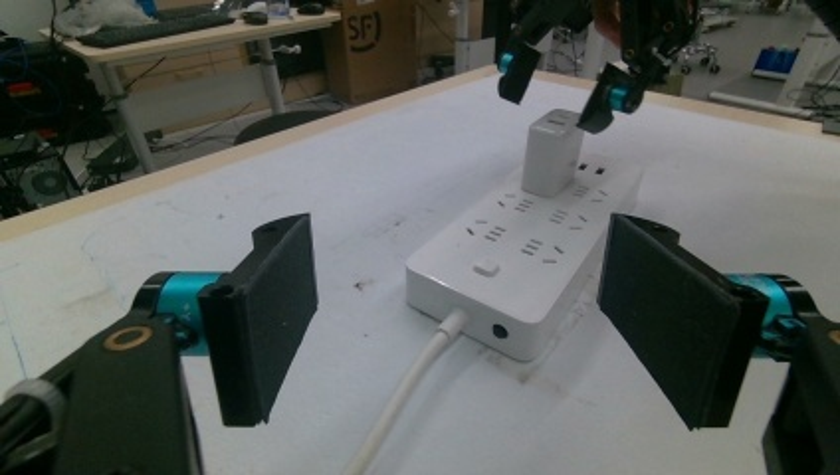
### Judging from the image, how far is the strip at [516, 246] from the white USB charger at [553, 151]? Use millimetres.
76 millimetres

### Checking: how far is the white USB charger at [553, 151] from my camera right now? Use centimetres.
29.2 centimetres

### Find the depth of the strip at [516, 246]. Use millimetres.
265 millimetres

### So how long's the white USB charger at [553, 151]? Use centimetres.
6.4 centimetres

